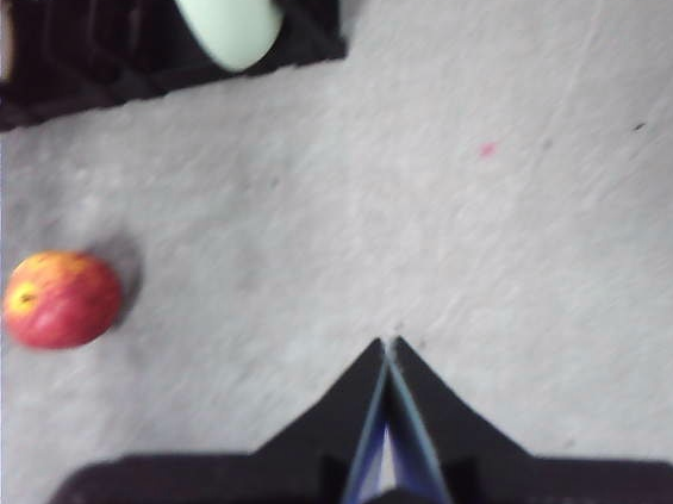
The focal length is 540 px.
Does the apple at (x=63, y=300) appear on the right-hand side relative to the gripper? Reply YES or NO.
NO.

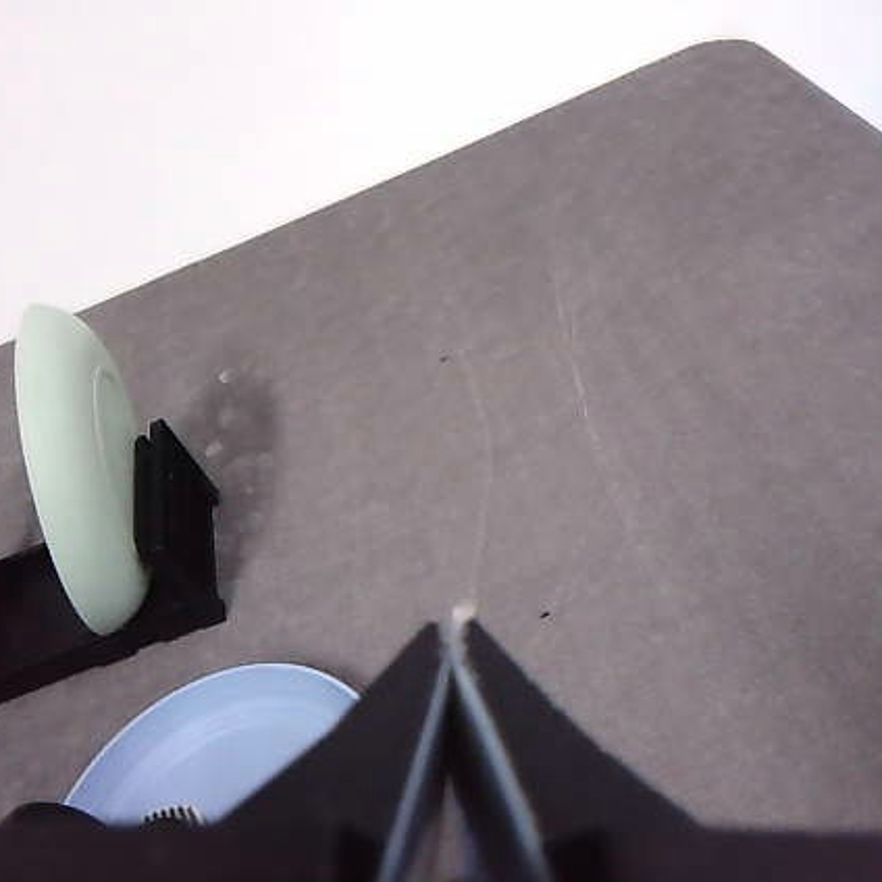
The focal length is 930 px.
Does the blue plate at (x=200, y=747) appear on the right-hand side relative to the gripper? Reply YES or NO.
NO.

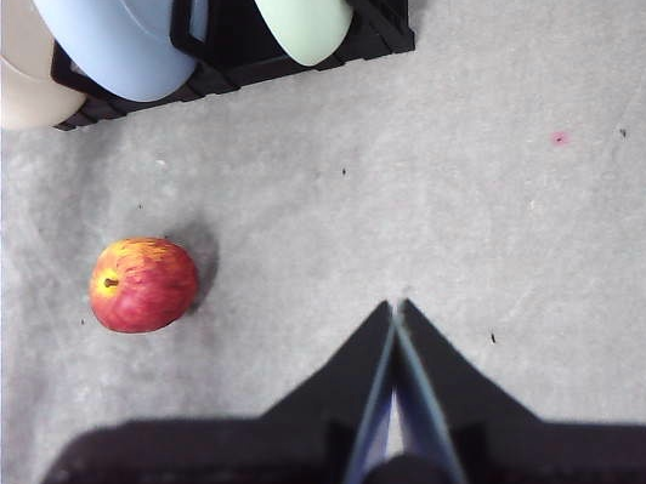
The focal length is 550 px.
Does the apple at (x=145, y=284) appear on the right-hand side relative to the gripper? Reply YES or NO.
NO.

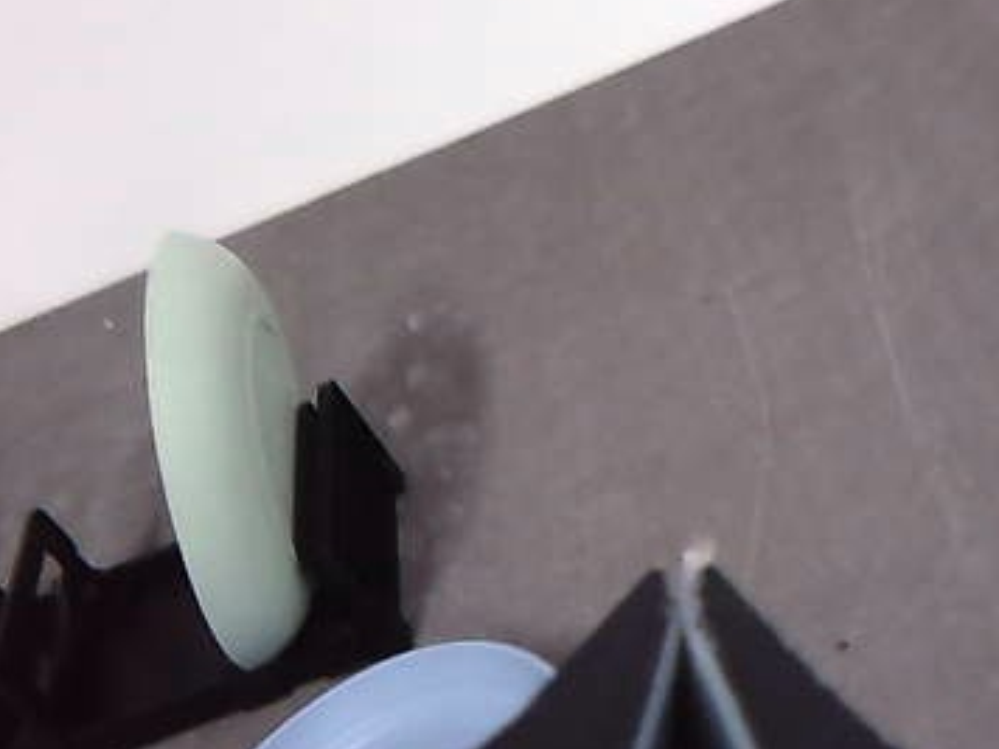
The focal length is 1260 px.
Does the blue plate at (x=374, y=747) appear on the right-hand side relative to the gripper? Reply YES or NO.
NO.

